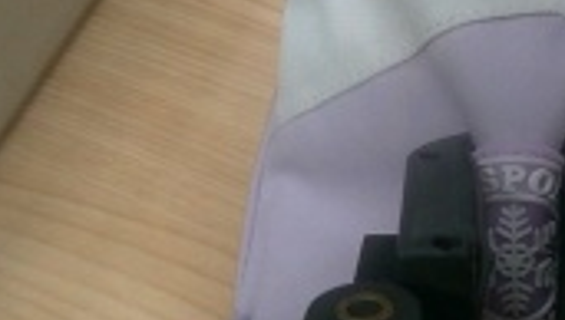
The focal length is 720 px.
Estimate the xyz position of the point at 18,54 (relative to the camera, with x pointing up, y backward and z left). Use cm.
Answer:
(3.6, -26.9, 8.7)

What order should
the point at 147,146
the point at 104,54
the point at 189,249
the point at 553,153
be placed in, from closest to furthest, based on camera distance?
the point at 553,153, the point at 189,249, the point at 147,146, the point at 104,54

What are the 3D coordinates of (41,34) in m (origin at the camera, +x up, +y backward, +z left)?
(0.044, -0.275, 0.082)

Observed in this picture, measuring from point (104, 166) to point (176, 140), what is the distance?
1.04 inches

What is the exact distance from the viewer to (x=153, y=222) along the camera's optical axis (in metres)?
0.248

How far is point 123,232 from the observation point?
251 mm

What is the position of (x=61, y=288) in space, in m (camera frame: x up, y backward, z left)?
(-0.042, -0.250, 0.069)

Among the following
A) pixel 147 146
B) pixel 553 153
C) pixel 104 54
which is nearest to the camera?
pixel 553 153

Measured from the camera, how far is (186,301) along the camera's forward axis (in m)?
0.234

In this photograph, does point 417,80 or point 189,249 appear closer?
point 417,80

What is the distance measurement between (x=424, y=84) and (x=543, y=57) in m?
0.020

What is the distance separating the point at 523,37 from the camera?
104mm

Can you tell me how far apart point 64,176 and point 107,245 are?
3.2 cm

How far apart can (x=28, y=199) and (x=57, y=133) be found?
0.082ft

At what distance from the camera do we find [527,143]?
10.1 centimetres

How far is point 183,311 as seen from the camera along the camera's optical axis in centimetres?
23.3

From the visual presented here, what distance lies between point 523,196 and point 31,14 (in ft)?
0.708

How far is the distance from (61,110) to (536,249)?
0.218 meters

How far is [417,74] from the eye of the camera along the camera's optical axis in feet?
0.375

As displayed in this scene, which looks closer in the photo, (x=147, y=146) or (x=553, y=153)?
(x=553, y=153)

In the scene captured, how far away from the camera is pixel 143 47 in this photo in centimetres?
27.8

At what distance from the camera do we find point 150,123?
0.866 feet
